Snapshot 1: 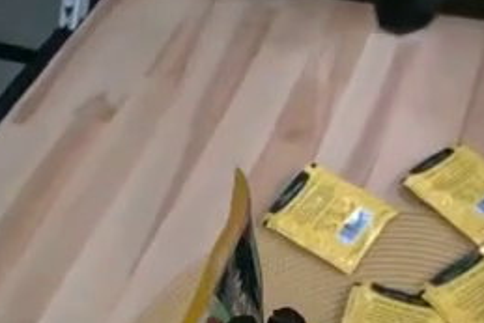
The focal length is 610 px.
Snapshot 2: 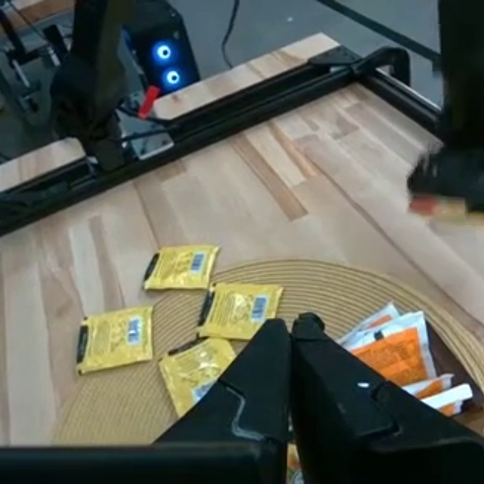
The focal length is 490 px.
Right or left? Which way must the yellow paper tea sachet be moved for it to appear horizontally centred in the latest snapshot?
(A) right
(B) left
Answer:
A
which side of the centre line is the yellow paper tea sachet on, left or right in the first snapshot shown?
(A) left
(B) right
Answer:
B
